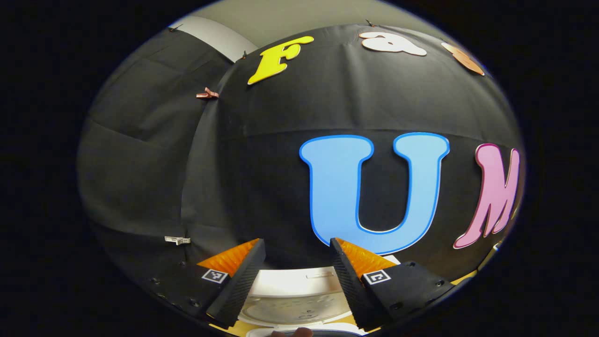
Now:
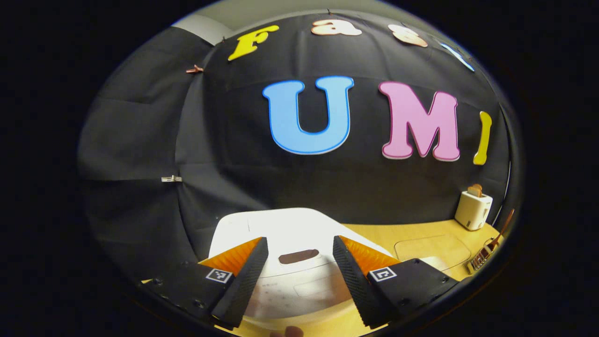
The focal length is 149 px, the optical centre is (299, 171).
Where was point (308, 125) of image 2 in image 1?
[371, 219]
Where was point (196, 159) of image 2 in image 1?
[207, 222]
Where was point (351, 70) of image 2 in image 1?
[440, 123]
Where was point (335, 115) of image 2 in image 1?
[415, 206]
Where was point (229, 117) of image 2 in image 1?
[249, 178]
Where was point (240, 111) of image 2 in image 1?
[264, 173]
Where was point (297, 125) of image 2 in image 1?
[356, 219]
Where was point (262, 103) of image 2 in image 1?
[299, 170]
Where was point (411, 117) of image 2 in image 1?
[494, 196]
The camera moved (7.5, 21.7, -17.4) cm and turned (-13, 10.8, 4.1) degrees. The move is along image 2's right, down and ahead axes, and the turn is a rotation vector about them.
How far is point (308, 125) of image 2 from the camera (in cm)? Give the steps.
In image 1: (371, 219)
Lens distortion: too large to triangulate
Depth: about 49.3 cm
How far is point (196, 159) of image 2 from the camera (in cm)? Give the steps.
In image 1: (207, 222)
Lens distortion: too large to triangulate
Depth: about 61.3 cm
